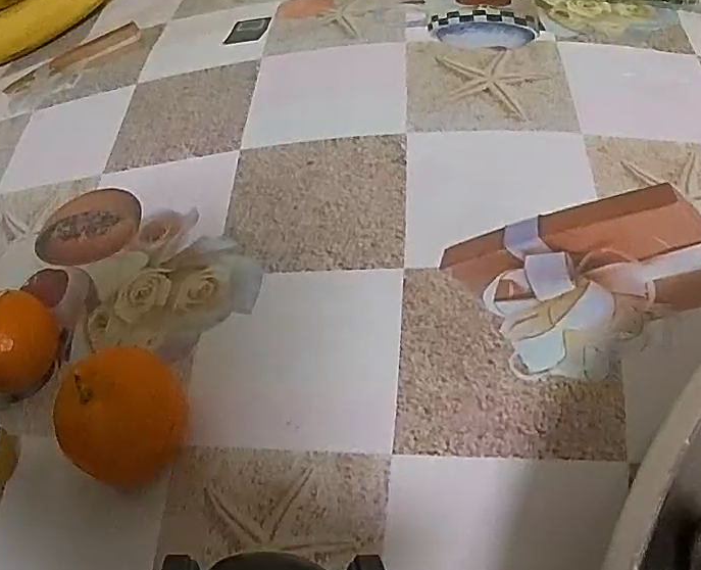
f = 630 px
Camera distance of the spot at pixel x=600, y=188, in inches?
8.1 in.
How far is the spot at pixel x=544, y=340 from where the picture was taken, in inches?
It's about 7.0 in away.
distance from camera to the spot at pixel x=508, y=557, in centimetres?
Close to 14.7 cm.
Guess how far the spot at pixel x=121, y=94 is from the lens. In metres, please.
Somewhere near 0.295 m.
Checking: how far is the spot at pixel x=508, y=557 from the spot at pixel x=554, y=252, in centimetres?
approx 9.5 cm
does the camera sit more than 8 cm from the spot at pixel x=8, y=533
Yes
